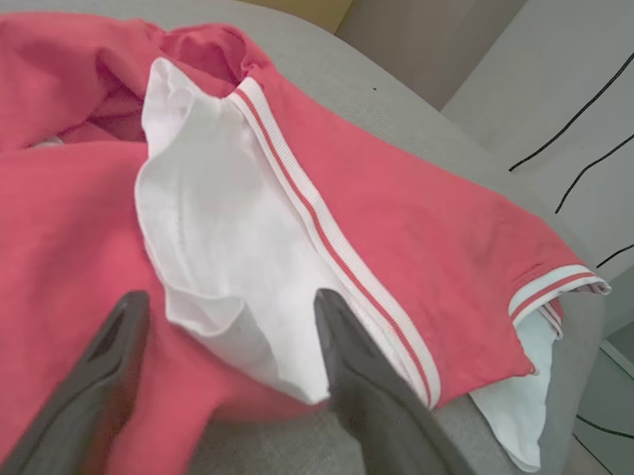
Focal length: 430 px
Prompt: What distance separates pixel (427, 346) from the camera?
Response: 168 millimetres.

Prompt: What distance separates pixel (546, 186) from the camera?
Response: 912 millimetres.

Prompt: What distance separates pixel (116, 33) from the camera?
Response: 167 millimetres.

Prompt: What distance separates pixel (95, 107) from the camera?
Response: 159 millimetres.

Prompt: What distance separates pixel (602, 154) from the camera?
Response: 858 millimetres.

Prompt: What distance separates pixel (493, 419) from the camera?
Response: 199 millimetres.

